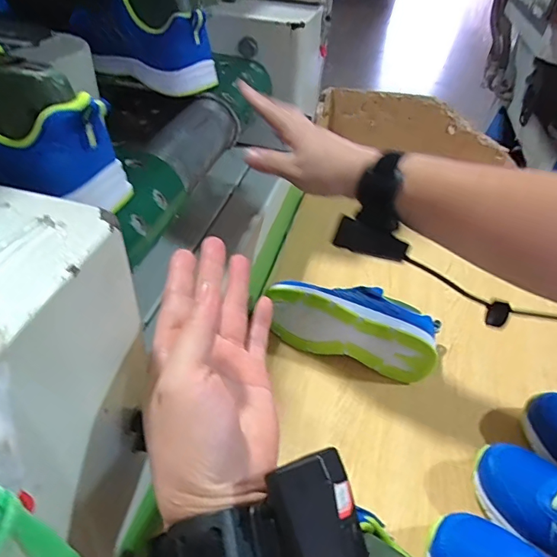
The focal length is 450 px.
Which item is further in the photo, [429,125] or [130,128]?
[429,125]

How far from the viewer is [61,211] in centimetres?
21.6

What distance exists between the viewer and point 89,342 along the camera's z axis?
210 millimetres

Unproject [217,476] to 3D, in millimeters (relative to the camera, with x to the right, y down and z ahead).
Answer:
(-28, 91, 208)

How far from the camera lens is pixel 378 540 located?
0.306 m

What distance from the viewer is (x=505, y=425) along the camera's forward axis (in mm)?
473

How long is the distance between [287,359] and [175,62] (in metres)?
0.338

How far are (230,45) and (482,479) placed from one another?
1.842ft

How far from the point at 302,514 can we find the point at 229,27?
548 mm

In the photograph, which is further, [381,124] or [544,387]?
[381,124]

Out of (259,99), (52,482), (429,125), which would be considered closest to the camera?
(52,482)

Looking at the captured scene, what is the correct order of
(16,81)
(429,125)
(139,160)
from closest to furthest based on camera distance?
(16,81), (139,160), (429,125)

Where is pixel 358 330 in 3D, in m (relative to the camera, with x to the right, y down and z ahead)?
(0.088, 0.057, 0.498)

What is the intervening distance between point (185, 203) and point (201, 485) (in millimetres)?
367

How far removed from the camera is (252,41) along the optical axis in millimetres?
561

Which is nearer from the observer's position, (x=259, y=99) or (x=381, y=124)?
(x=259, y=99)

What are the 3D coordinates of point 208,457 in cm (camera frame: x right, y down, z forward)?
(-3.2, 8.2, 20.7)

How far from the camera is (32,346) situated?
171 mm

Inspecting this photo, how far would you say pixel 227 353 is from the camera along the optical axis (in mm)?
274

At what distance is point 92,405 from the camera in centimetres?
22.3

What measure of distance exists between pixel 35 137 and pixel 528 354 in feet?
1.853

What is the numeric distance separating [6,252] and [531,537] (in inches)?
17.19

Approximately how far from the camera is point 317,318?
0.509m
